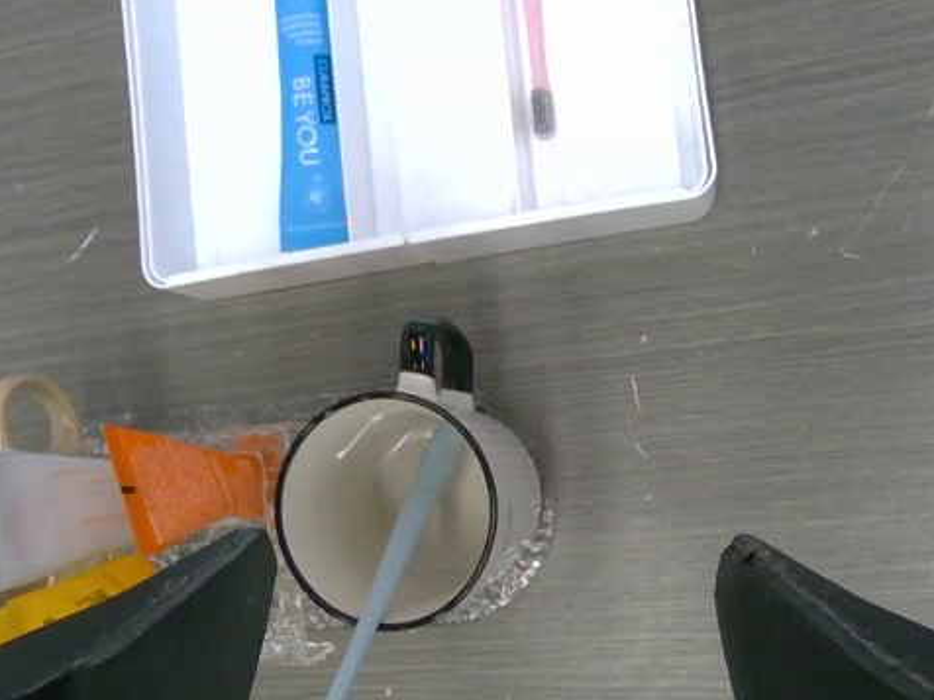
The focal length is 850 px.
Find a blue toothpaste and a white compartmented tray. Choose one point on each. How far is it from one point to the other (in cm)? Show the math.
Blue toothpaste: at (314, 189), depth ~ 41.3 cm
White compartmented tray: at (464, 191), depth ~ 40.9 cm
Difference in the image plane ~ 7.3 cm
Depth difference = 41.3 - 40.9 = 0.4 cm
Total distance = sqrt(difference in the image plane**2 + depth difference**2) = sqrt(7.3**2 + 0.4**2) = 7.3 cm
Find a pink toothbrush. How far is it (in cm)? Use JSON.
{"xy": [540, 93], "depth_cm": 40.0}
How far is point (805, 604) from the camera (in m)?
0.11
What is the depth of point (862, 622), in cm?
9.9
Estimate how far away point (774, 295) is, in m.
0.38
